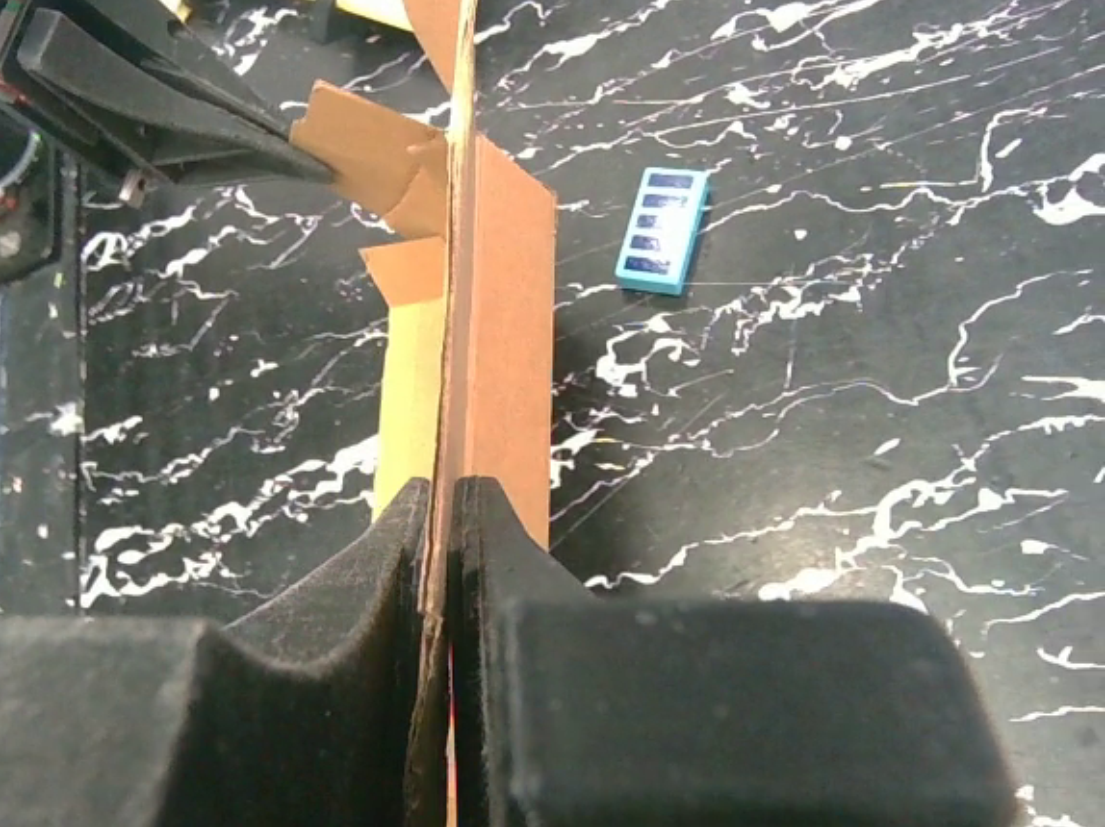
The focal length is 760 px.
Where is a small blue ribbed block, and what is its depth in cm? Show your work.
Location: (657, 247)
Opposite edges: (646, 291), (679, 170)
Size in the image = √((679 − 646)² + (291 − 170)²) = 125 px
True size ≈ 6.0 cm
Distance from the camera = focal length × true size ÷ size in the image = 760 × 6.0 ÷ 125 = 36.5 cm
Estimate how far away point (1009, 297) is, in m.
0.30
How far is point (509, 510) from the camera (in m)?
0.12
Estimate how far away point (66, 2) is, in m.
0.27
